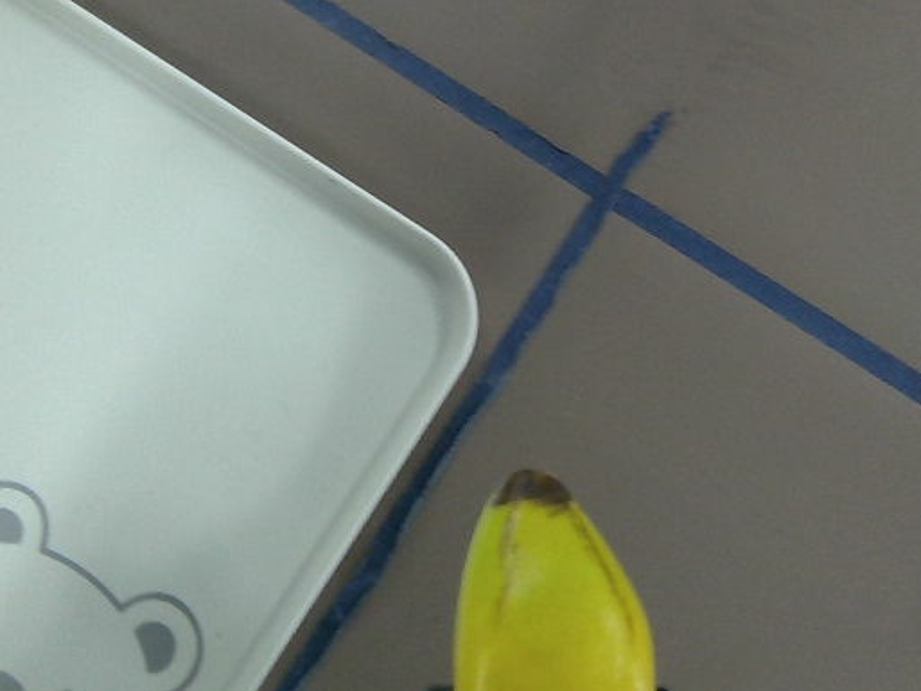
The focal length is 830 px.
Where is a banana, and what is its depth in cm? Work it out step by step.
Position in the image: (553, 636)
Opposite edges: (460, 593), (634, 593)
Size in the image = 634 - 460 = 174 px
Real size: about 2.8 cm
Distance from the camera = focal length * real size / size in the image = 830 * 2.8 / 174 = 13.4 cm
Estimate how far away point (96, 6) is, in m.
0.327
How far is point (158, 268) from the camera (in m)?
0.309
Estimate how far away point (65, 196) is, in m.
0.314
